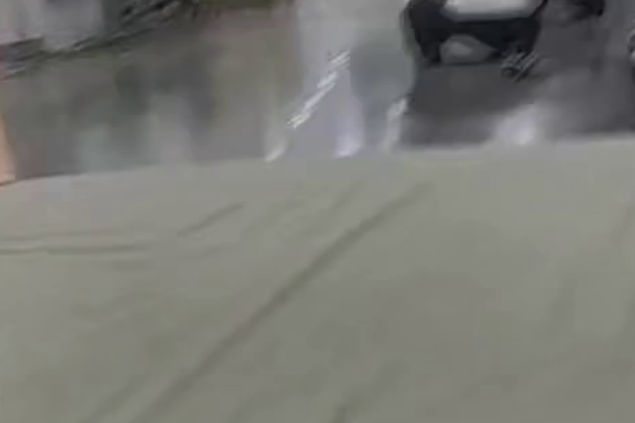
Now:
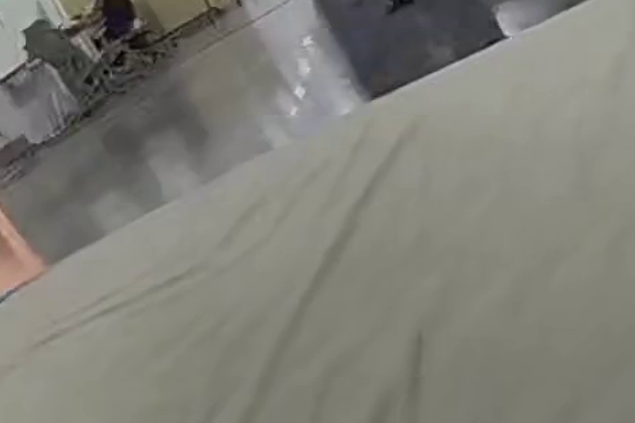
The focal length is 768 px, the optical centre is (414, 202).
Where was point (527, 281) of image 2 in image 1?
[469, 394]
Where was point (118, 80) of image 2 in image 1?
[151, 23]
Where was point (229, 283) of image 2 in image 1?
[179, 272]
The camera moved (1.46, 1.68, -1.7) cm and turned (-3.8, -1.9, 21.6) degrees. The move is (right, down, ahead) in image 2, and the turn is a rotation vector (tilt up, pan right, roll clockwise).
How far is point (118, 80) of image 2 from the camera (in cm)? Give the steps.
Match in image 1: (151, 23)
Lens distortion: too large to triangulate
Estimated depth ~ 723.9 cm
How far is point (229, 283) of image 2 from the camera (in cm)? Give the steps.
Match in image 1: (179, 272)
Lens distortion: too large to triangulate
Estimated depth ~ 80.3 cm
